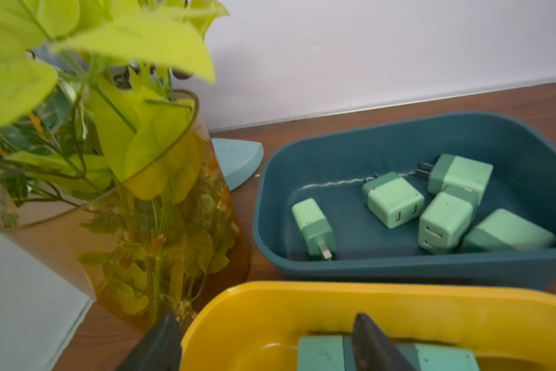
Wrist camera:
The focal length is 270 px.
- For a student exercise: find the displacement, in the gripper frame, from the fingertips to the yellow bin at column 525, row 331. [cm] No need to be exact.
- right: 16 centimetres, down: 7 centimetres and forward: 4 centimetres
- Check the distance from my fingertips to the mint green plug at column 392, row 198. [cm] No need to be exact.
- approx. 21 centimetres
- Give the distance from the end effector fingertips to the blue bin at column 541, row 185. [cm] No need to be exact.
- approx. 26 centimetres
